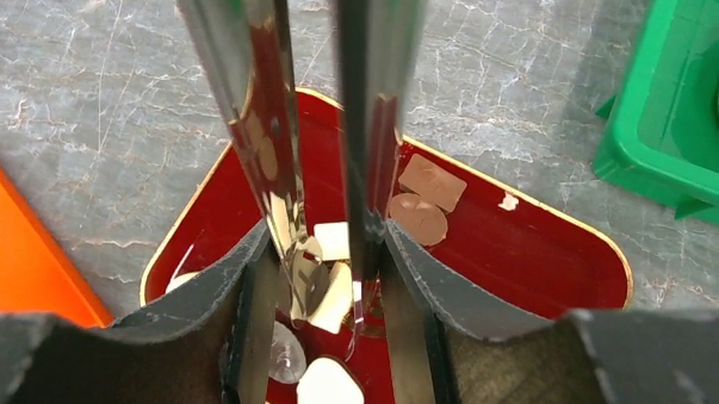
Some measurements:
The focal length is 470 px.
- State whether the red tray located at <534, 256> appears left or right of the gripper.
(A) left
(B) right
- B
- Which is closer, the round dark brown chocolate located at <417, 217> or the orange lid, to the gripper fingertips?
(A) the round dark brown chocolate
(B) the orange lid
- A
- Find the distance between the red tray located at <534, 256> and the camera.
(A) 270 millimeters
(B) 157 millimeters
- A
